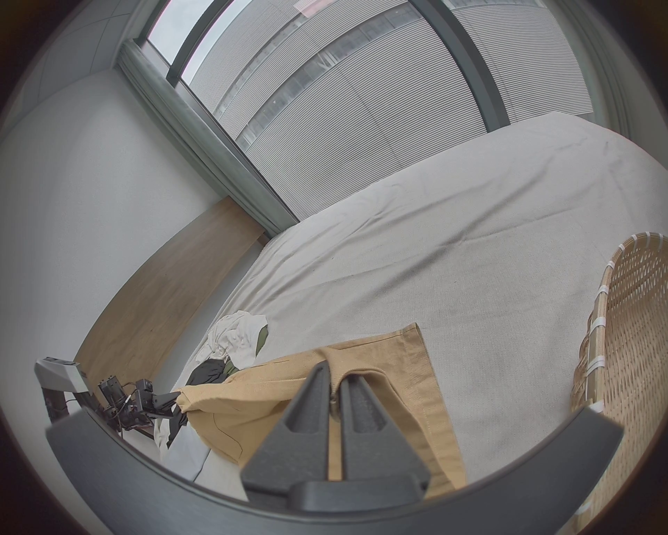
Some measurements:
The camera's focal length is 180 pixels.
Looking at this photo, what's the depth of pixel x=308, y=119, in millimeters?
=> roughly 843 mm
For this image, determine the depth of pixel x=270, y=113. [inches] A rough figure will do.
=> roughly 34 in
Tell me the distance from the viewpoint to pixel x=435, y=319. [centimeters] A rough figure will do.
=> roughly 22 cm
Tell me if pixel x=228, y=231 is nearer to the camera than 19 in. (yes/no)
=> no
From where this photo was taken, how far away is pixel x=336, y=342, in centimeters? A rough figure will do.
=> roughly 29 cm
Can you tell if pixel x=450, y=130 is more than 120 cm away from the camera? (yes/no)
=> no
